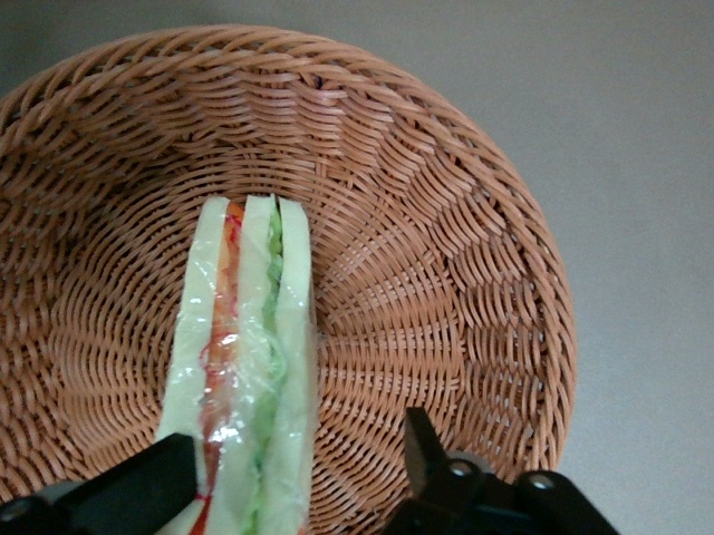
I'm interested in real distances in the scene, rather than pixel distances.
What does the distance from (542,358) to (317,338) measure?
10.7cm

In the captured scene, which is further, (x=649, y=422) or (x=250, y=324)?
(x=649, y=422)

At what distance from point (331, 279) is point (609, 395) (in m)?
0.174

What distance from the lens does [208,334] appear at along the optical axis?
162 mm

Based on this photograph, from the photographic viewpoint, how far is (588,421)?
24.9cm

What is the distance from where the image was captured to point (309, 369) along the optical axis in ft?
0.572

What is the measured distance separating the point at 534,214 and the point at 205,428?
0.153 m

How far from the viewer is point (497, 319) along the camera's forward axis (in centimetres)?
20.9

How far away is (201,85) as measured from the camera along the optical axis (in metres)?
0.182

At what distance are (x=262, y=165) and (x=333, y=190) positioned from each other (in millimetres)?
36

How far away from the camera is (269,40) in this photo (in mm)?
170

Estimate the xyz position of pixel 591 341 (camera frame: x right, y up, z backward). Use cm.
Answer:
(13.1, -3.9, -24.4)

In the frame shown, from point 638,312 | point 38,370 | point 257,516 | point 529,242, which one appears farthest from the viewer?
point 638,312

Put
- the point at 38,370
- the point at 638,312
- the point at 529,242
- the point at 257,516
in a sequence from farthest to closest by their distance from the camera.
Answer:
the point at 638,312 > the point at 38,370 > the point at 529,242 > the point at 257,516

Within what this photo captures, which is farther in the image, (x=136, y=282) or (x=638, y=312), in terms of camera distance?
(x=638, y=312)

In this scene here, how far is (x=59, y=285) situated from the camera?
0.214 meters

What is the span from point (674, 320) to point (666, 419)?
59mm

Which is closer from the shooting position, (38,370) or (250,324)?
(250,324)

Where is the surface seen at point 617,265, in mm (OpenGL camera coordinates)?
(143, 4, -239)

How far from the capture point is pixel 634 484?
25.4 centimetres

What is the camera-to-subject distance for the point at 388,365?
0.227 metres

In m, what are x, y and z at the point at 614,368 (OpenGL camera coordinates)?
(0.145, -0.055, -0.246)

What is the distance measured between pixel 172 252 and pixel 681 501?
1.058 feet
